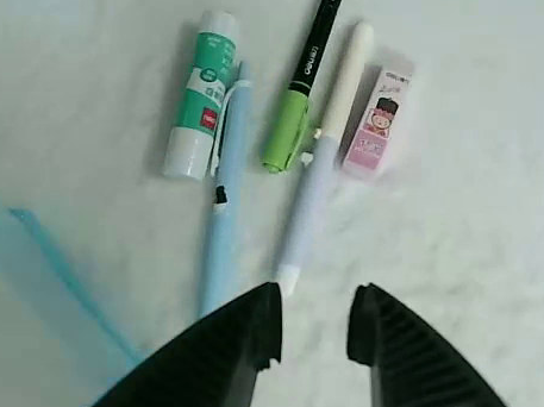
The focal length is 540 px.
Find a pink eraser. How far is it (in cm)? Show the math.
Pixel: (371, 138)
Endpoints: (357, 176), (406, 60)
Apparent size = sqrt((406 - 357)^2 + (176 - 60)^2) = 126 px
Physical size ≈ 7.5 cm
Distance = focal length * physical size / apparent size = 540 * 7.5 / 126 = 32.1 cm
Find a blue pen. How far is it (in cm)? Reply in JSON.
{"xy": [218, 273], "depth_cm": 28.2}
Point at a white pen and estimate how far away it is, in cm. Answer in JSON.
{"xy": [308, 206], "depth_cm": 28.8}
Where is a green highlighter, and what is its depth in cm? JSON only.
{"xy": [292, 124], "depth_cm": 29.2}
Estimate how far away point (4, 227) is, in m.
0.284
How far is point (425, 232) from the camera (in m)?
0.293
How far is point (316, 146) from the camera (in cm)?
29.6
